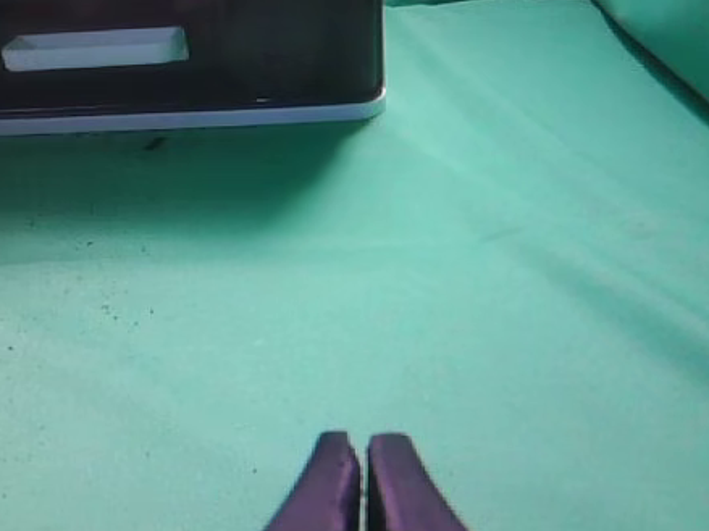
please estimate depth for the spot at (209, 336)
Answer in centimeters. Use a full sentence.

In this image, the depth of the spot at (209, 336) is roughly 35 cm.

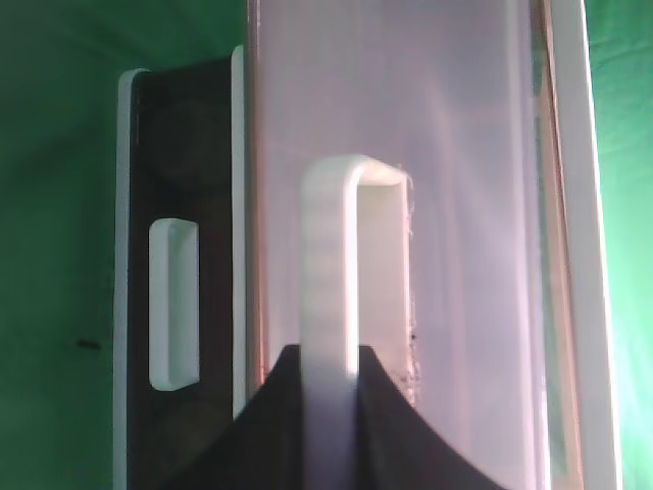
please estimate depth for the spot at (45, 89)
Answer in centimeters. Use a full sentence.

In this image, the depth of the spot at (45, 89) is roughly 34 cm.

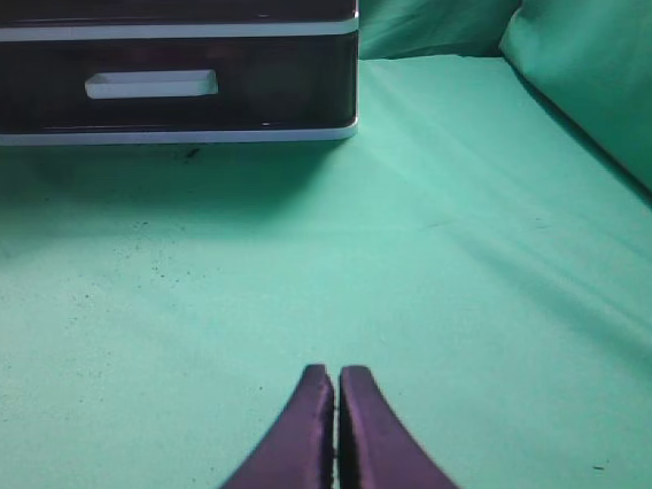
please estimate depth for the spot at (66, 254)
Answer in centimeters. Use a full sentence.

In this image, the depth of the spot at (66, 254) is roughly 39 cm.

